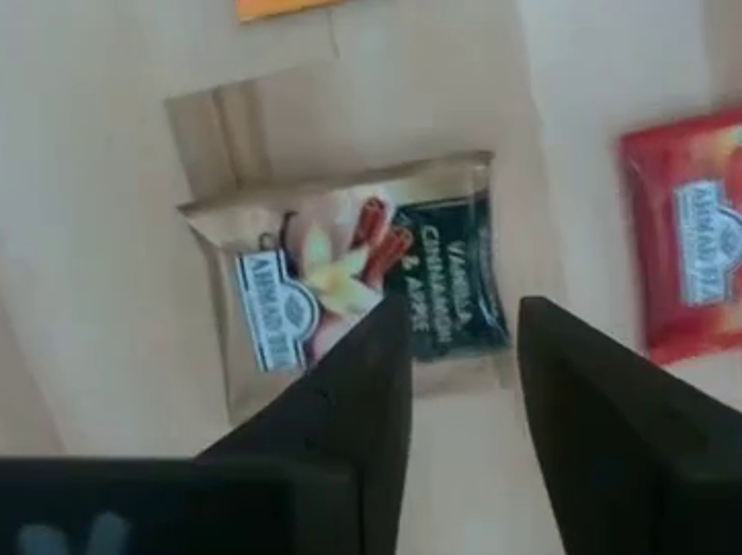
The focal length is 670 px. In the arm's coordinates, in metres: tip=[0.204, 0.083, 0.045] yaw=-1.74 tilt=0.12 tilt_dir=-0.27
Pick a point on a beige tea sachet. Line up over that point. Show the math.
Beige tea sachet: pixel (349, 283)
Spot straight below the gripper: (442, 225)
Offset right in the image ≈ -0.024 m
Offset up in the image ≈ -0.016 m
Image right, in the arm's axes = (cos(yaw), sin(yaw)) = (cos(-1.74), sin(-1.74)) = (-0.168, -0.986)
Image up, in the arm's axes = (-sin(yaw), cos(yaw)) = (0.986, -0.168)
Move = offset right × image right + offset up × image up = -0.024 × (-0.168, -0.986) + (-0.016) × (0.986, -0.168) = (-0.012, 0.026) m
New position = tip + move = (0.204, 0.083) + (-0.012, 0.026) = (0.192, 0.109) m
Length of the move = √((-0.012)² + 0.026²) = 0.029 m
Lined up already (within 0.02 m)? 0.029 ≥ 0.02, so no
